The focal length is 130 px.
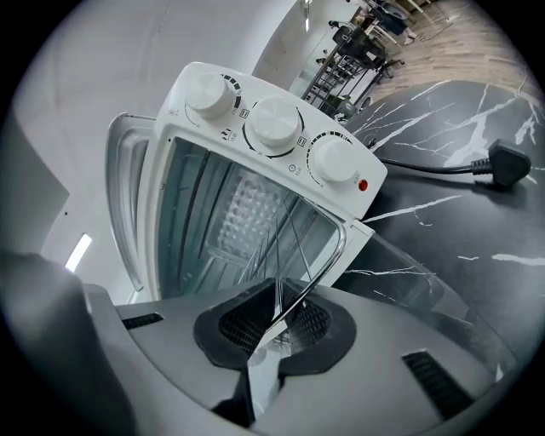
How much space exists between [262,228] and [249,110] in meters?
0.334

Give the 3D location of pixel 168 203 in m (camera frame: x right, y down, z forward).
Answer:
(-0.145, -0.019, 0.139)

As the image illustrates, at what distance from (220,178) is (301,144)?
0.785 ft

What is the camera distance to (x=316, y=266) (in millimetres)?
163

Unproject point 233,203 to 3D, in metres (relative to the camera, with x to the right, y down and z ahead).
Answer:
(-0.128, -0.039, 0.362)

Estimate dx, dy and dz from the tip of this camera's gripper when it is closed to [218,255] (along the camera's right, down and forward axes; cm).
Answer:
(-19.3, 7.7, 29.4)

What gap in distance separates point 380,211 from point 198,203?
0.358 metres

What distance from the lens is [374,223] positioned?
0.143m

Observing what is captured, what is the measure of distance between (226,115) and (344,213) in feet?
0.507

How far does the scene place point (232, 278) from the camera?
35.2 cm

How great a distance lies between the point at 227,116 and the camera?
0.090 m

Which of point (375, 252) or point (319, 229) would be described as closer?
point (375, 252)

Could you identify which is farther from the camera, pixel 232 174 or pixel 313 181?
pixel 232 174

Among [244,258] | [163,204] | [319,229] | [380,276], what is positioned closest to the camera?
[380,276]

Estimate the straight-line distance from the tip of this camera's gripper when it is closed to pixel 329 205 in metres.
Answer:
0.095

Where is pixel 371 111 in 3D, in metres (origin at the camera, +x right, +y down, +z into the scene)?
(0.230, -0.258, 0.220)

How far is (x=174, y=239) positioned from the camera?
0.605 feet

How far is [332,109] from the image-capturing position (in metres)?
2.187

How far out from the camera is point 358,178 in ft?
0.390

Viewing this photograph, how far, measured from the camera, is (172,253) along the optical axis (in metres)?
0.191

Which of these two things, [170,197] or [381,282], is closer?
[381,282]

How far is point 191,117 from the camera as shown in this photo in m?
0.086

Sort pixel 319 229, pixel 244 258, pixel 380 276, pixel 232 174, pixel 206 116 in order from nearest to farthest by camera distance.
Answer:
pixel 206 116 < pixel 380 276 < pixel 319 229 < pixel 232 174 < pixel 244 258

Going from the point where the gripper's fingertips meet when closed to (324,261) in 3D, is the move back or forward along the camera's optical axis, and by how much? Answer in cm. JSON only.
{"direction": "forward", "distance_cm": 4.7}

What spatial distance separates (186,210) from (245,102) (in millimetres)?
176

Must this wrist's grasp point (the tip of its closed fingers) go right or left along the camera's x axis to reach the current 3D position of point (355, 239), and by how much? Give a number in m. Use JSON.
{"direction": "right", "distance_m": 0.091}

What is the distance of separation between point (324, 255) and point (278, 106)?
0.548 feet
